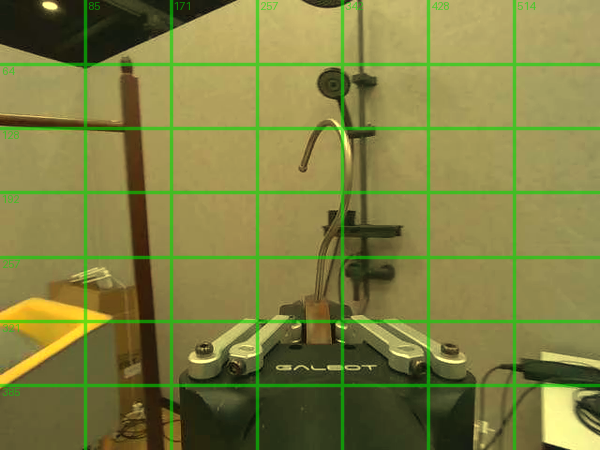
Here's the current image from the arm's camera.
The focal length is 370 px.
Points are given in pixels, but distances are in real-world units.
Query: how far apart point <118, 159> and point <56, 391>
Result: 1.32 meters
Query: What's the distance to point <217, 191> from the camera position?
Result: 1.89 meters
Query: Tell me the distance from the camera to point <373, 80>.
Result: 1.37 meters
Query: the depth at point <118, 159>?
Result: 2.24 meters
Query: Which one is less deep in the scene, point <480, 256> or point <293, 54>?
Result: Point <480, 256>
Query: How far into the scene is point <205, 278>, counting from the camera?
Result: 1.98 meters
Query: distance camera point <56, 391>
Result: 1.51 meters
